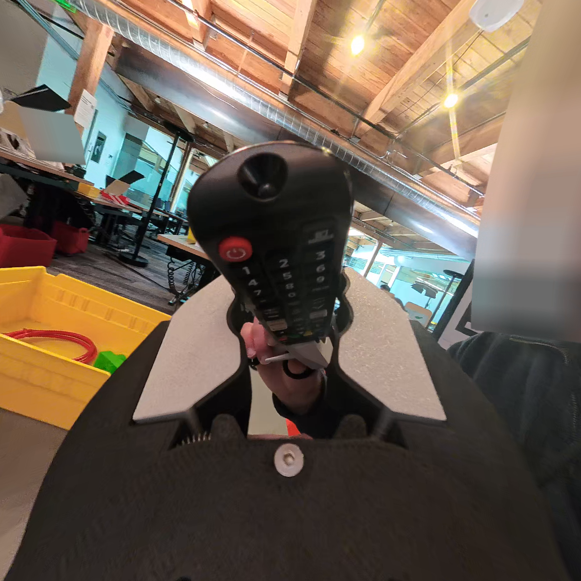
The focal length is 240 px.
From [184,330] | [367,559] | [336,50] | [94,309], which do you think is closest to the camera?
[367,559]

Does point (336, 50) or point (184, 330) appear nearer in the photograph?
point (184, 330)

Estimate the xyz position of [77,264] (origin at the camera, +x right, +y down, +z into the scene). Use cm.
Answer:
(-227.8, -28.0, 260.5)

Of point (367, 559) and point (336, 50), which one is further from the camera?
point (336, 50)

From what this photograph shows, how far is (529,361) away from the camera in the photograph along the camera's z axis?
11.80 inches

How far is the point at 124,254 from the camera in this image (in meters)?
3.39

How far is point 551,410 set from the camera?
0.25m

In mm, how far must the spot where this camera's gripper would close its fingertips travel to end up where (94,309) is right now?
502

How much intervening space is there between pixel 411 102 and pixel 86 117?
4442mm

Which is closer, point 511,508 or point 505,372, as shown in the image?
point 511,508

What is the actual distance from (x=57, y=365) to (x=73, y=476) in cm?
32.0

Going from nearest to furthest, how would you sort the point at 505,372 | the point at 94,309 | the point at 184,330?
the point at 184,330, the point at 505,372, the point at 94,309

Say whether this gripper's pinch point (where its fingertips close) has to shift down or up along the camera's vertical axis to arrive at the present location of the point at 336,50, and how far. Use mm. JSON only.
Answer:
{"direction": "up", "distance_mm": 2852}

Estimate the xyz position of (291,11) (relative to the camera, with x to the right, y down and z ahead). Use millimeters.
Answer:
(12, -3078, 2691)

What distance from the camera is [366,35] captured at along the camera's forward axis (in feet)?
8.50

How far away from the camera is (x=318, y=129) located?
3461mm

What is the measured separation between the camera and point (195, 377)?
7.0 cm

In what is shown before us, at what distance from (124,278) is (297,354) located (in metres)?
3.23

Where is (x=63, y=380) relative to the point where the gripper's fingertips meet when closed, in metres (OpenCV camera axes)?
(-0.264, 0.114, 0.140)

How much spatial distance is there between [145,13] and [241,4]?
4.665ft

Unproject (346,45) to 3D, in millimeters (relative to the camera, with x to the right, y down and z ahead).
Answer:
(639, -2808, 2791)

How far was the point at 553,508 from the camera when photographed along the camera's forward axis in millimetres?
212

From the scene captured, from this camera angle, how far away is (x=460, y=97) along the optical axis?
9.154ft

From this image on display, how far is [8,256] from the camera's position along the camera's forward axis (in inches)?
74.69

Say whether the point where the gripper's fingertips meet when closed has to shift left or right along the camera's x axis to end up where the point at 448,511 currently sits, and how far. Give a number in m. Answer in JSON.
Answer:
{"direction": "right", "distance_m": 0.027}

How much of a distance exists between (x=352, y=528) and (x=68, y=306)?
1.994 feet

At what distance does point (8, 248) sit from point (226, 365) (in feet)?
9.29
